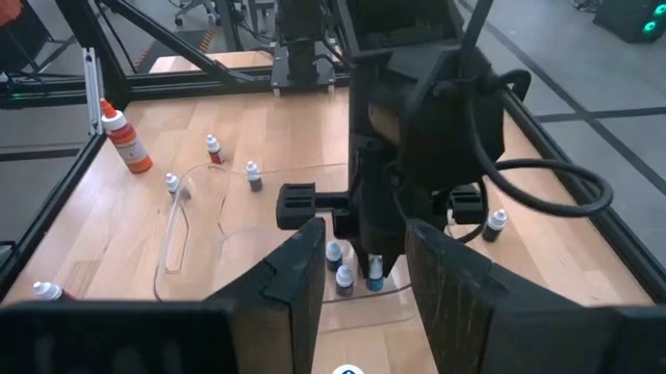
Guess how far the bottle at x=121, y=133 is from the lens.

roughly 46.8 cm

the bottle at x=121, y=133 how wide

roughly 3.4 cm

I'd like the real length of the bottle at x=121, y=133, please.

roughly 11.4 cm

